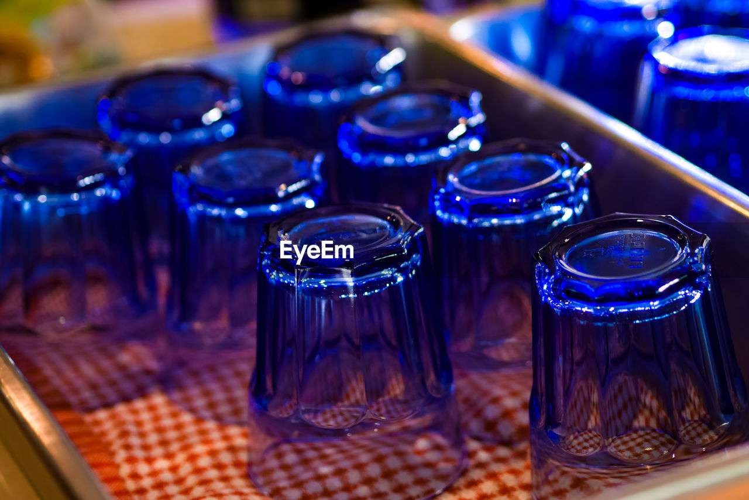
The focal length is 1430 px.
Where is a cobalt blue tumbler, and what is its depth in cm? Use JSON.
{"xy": [225, 262], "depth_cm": 50.6}
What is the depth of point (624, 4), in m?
0.597
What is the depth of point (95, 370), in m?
0.537
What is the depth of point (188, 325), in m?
0.523
